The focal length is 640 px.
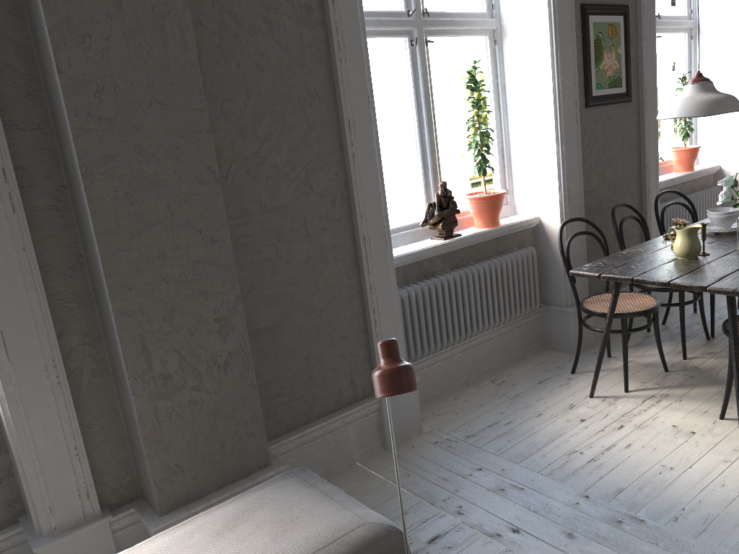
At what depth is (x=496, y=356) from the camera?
13.3 feet

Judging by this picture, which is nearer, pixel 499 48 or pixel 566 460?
pixel 566 460

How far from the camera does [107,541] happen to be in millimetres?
2374

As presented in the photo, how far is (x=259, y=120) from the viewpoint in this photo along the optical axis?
8.65ft

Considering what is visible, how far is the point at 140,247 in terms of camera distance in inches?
86.4

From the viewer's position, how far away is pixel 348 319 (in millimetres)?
3038

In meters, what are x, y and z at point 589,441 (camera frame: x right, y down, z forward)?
(0.92, 0.79, 3.06)

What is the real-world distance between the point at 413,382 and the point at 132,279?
126cm

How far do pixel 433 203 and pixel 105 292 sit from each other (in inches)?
77.3

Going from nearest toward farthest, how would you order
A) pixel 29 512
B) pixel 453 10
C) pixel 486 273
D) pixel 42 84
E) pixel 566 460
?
pixel 42 84
pixel 29 512
pixel 566 460
pixel 486 273
pixel 453 10

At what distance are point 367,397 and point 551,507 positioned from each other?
1.02 metres

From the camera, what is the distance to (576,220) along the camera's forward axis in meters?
3.83

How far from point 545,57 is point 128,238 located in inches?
106

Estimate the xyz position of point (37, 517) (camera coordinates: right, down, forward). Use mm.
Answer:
(-1270, 851, 2260)

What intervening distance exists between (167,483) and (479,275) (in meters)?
2.15

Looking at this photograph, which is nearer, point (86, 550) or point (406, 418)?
point (86, 550)

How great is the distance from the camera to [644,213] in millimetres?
4582

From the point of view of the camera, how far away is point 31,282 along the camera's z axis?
214cm

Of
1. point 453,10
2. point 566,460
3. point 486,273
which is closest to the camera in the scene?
point 566,460

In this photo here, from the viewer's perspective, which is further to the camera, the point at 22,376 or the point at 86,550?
the point at 86,550

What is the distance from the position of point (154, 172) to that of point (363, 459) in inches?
67.5

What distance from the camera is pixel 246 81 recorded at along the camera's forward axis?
258cm

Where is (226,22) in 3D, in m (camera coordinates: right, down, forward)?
(-0.67, -1.00, 2.50)
